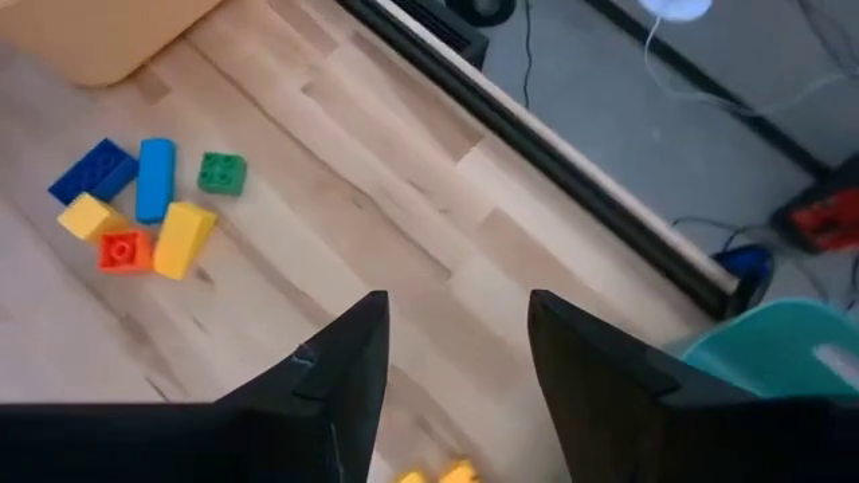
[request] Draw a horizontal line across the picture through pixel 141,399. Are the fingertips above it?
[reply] yes
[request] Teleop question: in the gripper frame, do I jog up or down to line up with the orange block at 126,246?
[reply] down
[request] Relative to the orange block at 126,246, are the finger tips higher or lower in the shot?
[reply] lower
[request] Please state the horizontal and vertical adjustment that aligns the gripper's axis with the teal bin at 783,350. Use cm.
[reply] right by 24.1 cm, down by 12.7 cm
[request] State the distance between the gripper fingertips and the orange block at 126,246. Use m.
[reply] 0.351 m
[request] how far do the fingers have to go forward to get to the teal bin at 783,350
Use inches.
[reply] 6.4 in
